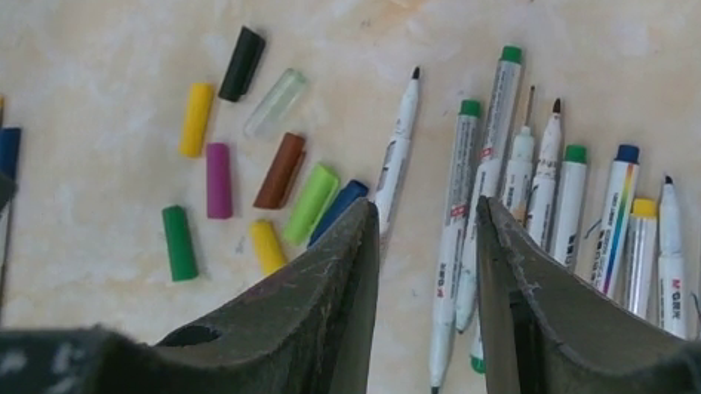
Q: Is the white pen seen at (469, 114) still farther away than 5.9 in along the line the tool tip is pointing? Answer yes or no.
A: no
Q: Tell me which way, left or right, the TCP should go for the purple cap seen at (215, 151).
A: The purple cap seen at (215, 151)? left.
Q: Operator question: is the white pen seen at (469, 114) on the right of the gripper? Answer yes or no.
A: yes
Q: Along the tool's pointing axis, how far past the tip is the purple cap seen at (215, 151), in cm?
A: Close to 13.0 cm.
